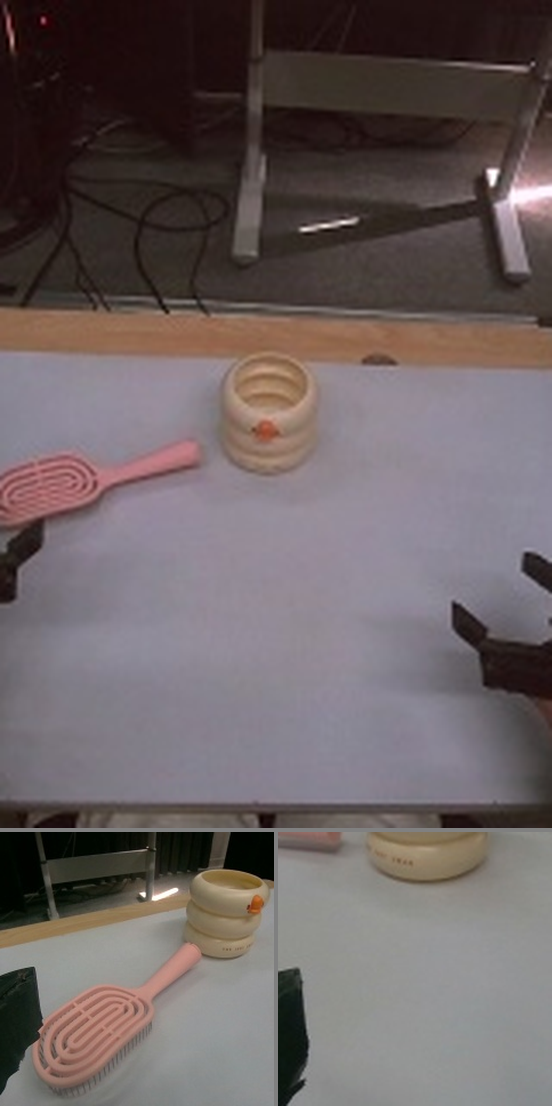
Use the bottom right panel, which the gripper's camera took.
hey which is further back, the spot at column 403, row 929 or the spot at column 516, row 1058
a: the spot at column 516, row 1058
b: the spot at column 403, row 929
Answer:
b
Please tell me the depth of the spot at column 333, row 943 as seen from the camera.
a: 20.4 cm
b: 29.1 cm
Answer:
b
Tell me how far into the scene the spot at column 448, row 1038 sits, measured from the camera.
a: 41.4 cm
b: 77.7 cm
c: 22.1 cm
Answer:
c
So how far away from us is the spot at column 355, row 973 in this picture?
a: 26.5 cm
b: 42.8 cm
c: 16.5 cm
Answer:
a
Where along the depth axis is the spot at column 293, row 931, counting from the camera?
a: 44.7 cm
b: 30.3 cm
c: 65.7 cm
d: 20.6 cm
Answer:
b
